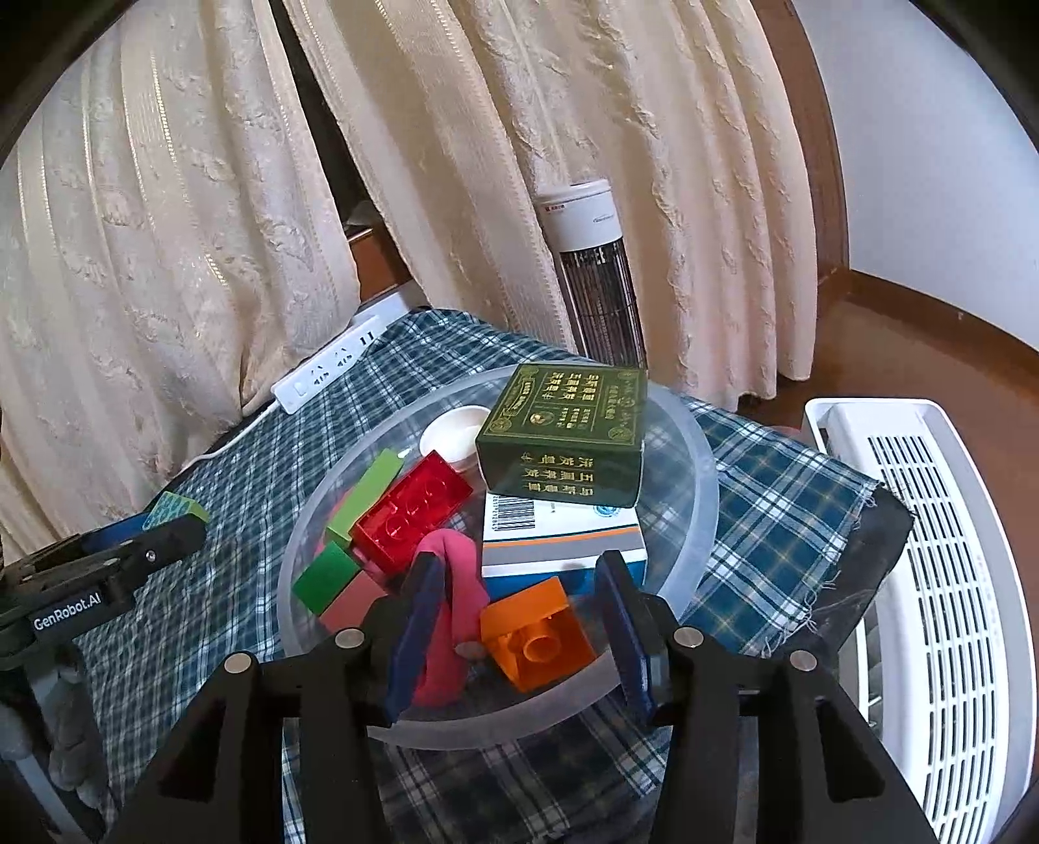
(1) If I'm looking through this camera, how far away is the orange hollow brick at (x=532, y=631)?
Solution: 12.3 cm or so.
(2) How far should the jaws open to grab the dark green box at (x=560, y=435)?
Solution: About 6.4 cm across.
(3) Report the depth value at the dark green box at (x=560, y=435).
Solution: The camera is 15.3 cm from the dark green box at (x=560, y=435).
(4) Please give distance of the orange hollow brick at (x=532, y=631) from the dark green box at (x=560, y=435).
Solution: My estimate is 7.3 cm.
